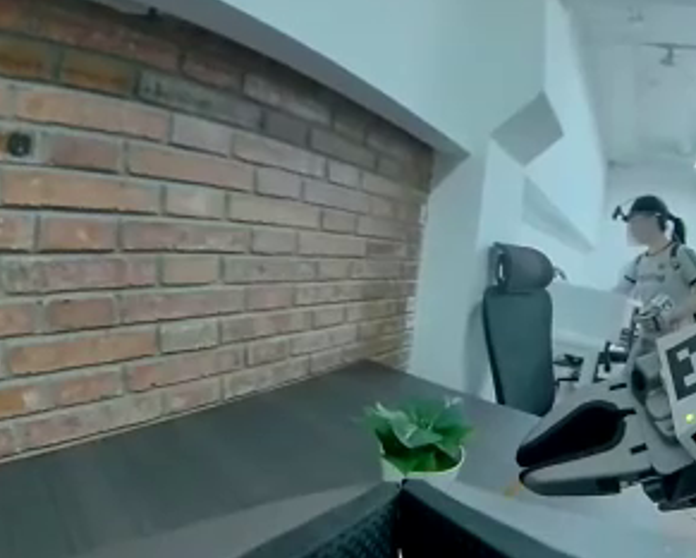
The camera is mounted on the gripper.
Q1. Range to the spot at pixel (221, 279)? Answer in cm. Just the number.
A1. 68.0

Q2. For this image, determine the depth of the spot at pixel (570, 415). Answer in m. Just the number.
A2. 0.253

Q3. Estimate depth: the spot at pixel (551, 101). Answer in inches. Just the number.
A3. 38.6

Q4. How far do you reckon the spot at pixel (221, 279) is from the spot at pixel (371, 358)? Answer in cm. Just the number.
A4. 56.2

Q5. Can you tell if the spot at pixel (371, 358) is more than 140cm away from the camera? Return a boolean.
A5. False

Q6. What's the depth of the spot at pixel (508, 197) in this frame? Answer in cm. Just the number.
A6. 122.6

